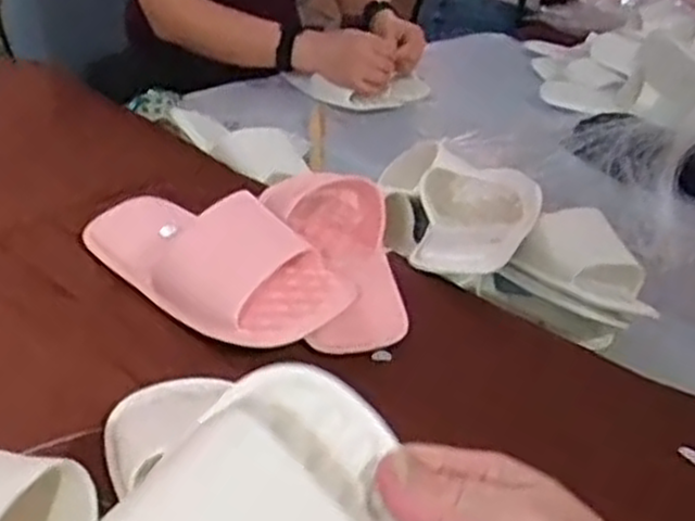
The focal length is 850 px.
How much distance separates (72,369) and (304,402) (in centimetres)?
29.0

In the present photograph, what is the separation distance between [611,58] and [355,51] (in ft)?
1.636

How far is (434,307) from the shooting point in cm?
62.3

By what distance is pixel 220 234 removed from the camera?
612mm

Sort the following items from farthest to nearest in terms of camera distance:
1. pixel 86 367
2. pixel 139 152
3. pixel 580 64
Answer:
pixel 580 64 → pixel 139 152 → pixel 86 367

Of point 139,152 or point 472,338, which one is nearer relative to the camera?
point 472,338

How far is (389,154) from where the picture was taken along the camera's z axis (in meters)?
1.313

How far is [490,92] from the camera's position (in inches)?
59.81

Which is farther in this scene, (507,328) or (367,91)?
(367,91)

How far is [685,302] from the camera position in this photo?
796mm

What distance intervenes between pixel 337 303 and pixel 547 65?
3.671 ft

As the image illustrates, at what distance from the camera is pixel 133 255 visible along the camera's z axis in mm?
653

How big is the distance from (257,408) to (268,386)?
11 millimetres

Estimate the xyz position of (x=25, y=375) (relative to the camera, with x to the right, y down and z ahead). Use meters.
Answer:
(-0.204, 0.073, 0.550)

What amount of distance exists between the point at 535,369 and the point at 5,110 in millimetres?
541

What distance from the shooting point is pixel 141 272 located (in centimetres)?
63.7

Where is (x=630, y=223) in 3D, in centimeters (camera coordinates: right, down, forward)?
(32.5, -4.3, 96.7)

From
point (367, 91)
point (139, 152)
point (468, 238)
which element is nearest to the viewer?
point (468, 238)

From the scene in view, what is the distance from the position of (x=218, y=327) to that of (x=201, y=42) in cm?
87.2

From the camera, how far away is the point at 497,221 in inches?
30.59

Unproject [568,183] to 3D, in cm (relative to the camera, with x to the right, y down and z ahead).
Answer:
(27.9, -9.7, 106.6)

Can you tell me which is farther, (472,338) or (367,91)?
(367,91)

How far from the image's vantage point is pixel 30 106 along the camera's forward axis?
812mm
